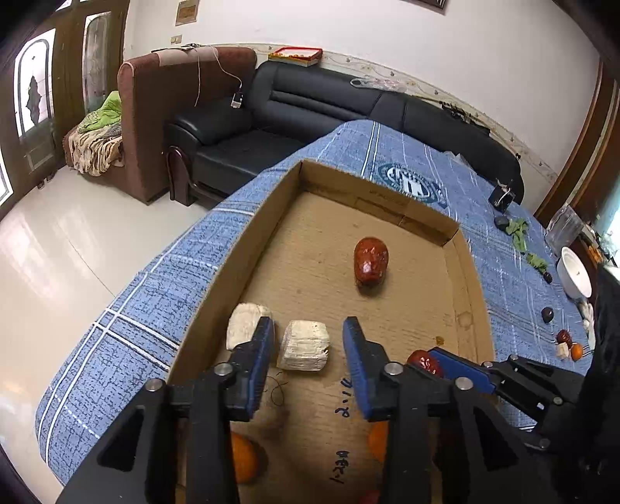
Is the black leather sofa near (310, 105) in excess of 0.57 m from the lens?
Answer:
yes
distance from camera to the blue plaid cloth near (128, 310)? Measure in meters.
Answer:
0.132
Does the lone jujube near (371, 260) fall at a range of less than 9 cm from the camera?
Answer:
no
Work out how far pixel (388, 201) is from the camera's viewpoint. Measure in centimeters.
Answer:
24.8
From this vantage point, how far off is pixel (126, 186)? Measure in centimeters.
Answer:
118.3
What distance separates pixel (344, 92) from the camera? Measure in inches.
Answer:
42.4
